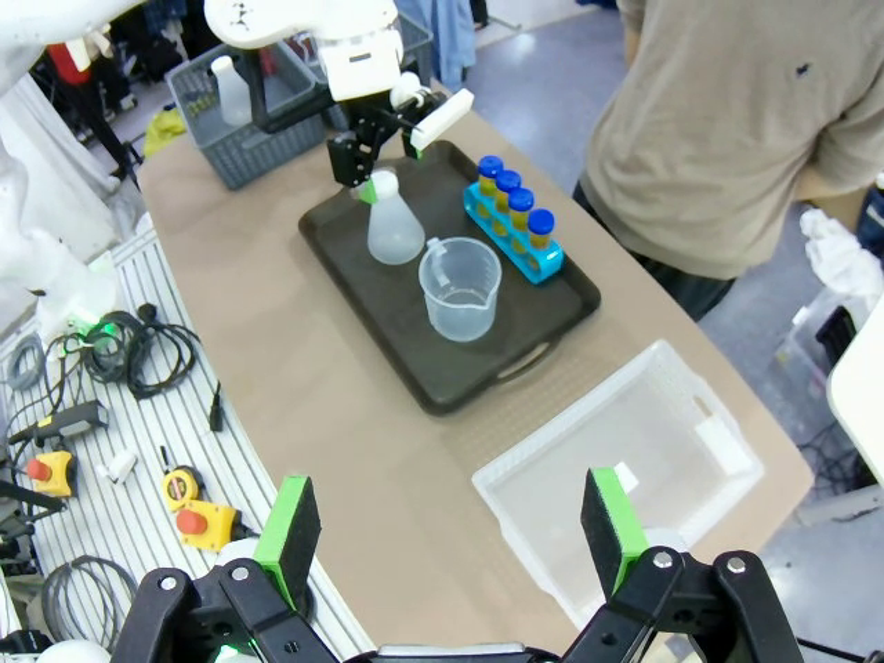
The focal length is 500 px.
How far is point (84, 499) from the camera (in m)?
0.741
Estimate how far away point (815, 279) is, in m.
1.676
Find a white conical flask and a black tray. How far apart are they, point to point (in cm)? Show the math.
White conical flask: pixel (397, 235), depth ≈ 66.9 cm
Black tray: pixel (446, 373), depth ≈ 65.0 cm
Gap in the image plane ≈ 19.7 cm
Depth gap = 66.9 - 65.0 = 1.9 cm
Total distance = sqrt(gap in the image plane^2 + depth gap^2) = sqrt(19.7^2 + 1.9^2) = 19.8 cm
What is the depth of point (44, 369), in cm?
84.7
